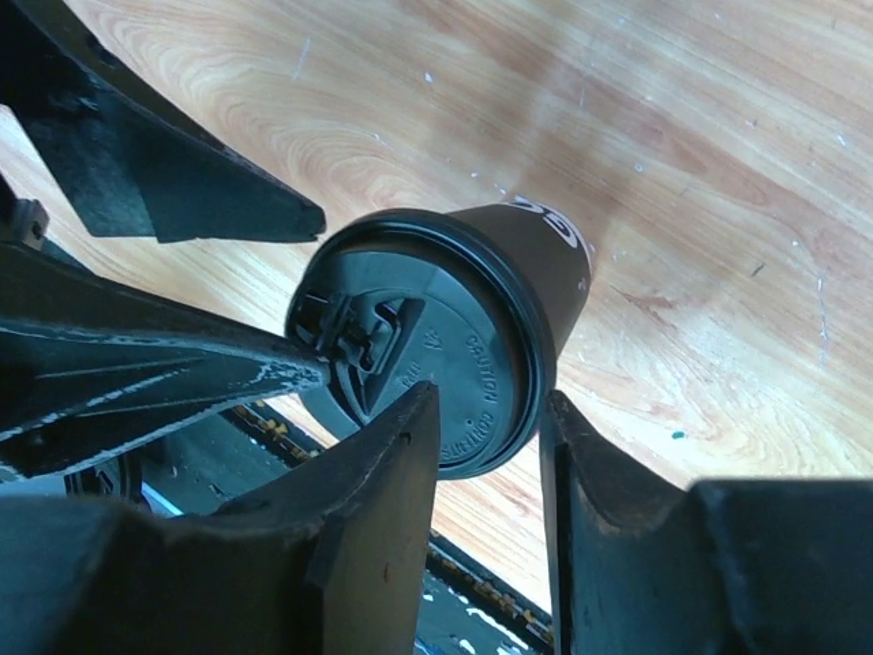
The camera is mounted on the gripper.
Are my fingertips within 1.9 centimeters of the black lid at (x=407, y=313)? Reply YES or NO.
NO.
